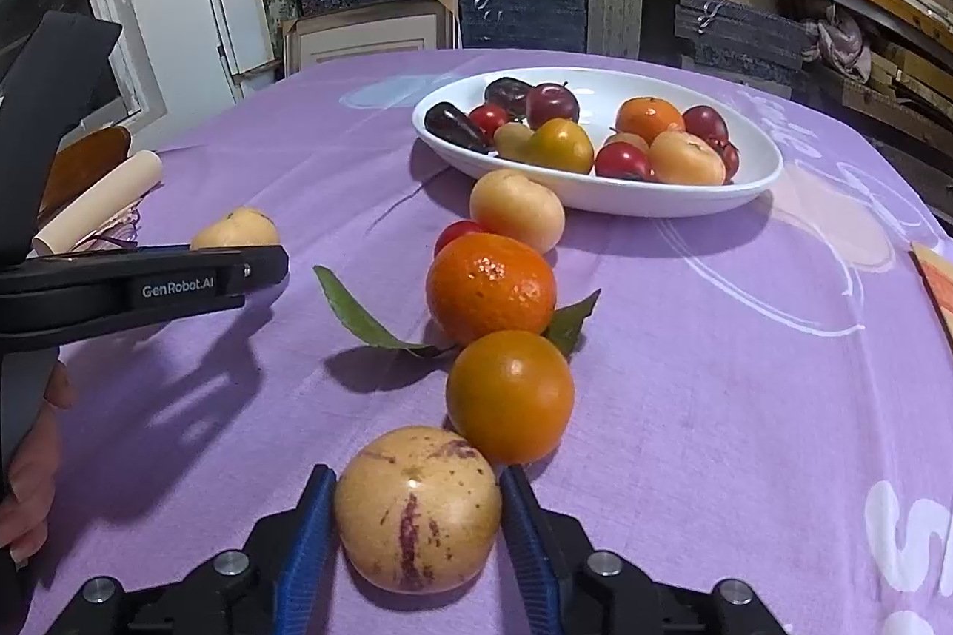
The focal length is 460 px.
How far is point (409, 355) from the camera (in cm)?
17.6
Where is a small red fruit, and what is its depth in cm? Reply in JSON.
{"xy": [486, 116], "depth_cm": 26.2}
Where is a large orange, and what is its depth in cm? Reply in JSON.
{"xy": [486, 283], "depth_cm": 14.7}
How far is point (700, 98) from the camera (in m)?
0.275
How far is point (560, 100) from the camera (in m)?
0.254
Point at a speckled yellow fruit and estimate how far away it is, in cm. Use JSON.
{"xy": [416, 507], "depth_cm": 10.0}
